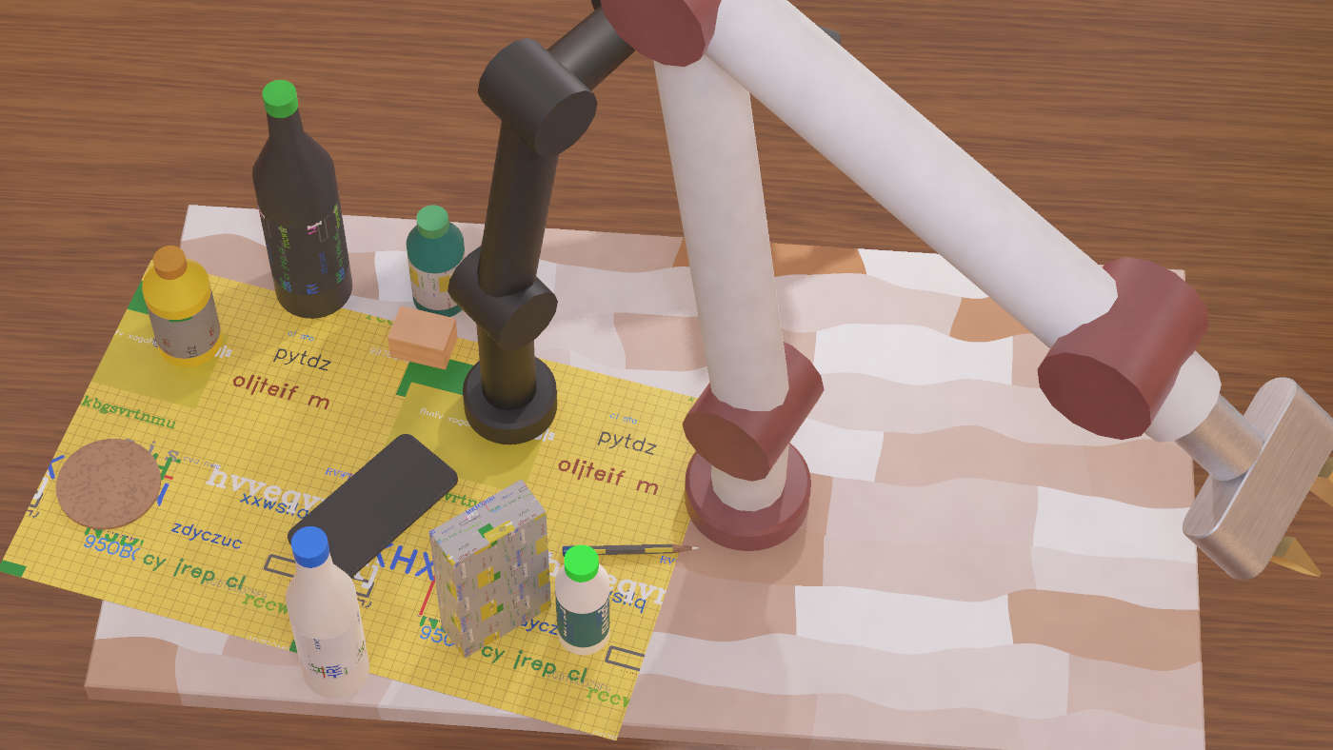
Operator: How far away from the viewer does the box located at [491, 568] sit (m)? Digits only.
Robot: 2.25
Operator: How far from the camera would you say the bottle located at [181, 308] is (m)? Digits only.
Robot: 2.44
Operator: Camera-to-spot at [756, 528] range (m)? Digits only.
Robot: 2.39
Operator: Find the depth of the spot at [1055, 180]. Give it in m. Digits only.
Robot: 3.41
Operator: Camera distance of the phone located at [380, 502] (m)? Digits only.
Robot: 2.43
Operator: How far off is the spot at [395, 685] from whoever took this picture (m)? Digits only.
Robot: 2.34
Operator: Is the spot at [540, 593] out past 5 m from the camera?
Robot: No
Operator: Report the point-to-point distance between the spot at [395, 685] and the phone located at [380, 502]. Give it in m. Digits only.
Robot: 0.19
